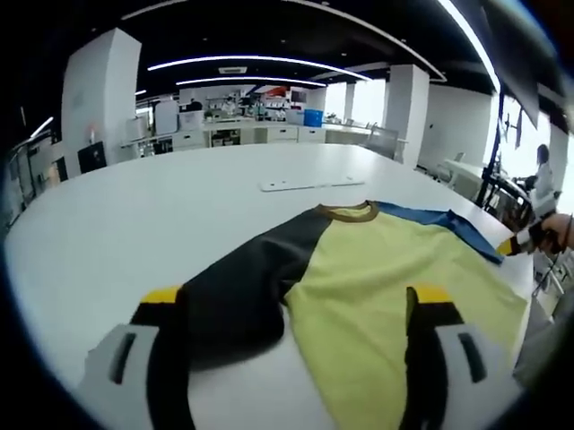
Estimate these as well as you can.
Report the depth value at the flat strip seen at <314, 184>.
(A) 48.1 cm
(B) 93.6 cm
(C) 355.1 cm
(D) 182.3 cm
(A)
Is it more than 10 cm from the camera to the garment seen at <377, 269>?
(A) Yes
(B) No
(A)
What distance separates point <405, 345> from the camera?
(A) 6.3 cm
(B) 12.8 cm
(B)
Determine the additional camera distance of point <241, 79> over point <384, 155>.
(A) 283.9 cm
(B) 189.4 cm
(A)
What distance separates the flat strip seen at <314, 184> from the garment seen at <377, 269>?
(A) 6.7 cm
(B) 29.8 cm
(C) 14.1 cm
(B)
Order point <215, 172> and point <352, 69> by distance to the camera: which is closest?
(A) point <215, 172>
(B) point <352, 69>
(A)
Which of the two, point <439, 270> or point <425, 82>, is further from the camera?
(A) point <439, 270>
(B) point <425, 82>
(B)
